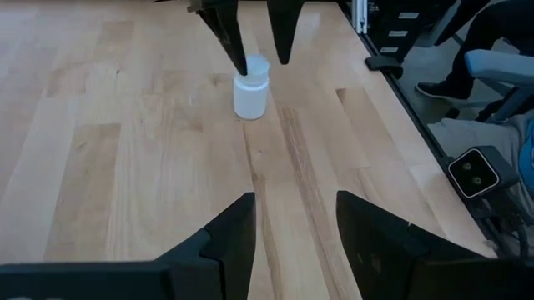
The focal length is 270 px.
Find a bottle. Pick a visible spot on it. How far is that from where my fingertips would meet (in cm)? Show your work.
Where the fingertips would meet: pixel (294, 200), depth ≈ 11.0 cm
Bottle: pixel (251, 84), depth ≈ 29.8 cm
Ahead = object depth − fingertip depth = 29.8 − 11.0 = 18.8 cm
Right of the fingertips ≈ -3.0 cm
Down from the fingertips ≈ -9.5 cm
Distance = √(ahead² + right² + down²) = √(18.8² + (-3.0)² + (-9.5)²) = 21.3 cm
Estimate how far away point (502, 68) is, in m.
0.73
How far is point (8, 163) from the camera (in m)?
0.27
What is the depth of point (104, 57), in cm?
37.5
